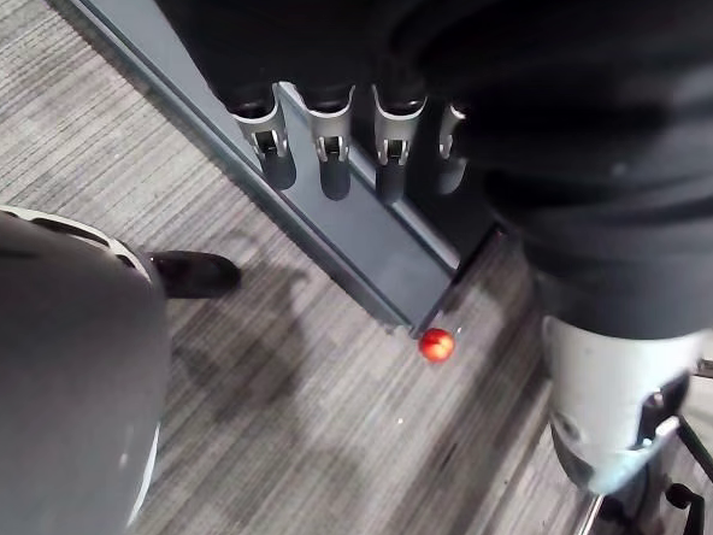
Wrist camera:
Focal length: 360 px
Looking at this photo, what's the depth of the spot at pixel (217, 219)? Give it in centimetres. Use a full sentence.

The range from the camera to the spot at pixel (217, 219) is 56.7 cm.

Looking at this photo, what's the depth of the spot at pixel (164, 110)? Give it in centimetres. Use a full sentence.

The range from the camera to the spot at pixel (164, 110) is 55.4 cm.

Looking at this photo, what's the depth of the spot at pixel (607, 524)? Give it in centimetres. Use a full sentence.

The range from the camera to the spot at pixel (607, 524) is 81.9 cm.

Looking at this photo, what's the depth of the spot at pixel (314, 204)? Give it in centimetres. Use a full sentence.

The range from the camera to the spot at pixel (314, 204) is 47.6 cm.

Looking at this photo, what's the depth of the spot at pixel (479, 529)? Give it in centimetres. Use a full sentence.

The range from the camera to the spot at pixel (479, 529) is 68.5 cm.

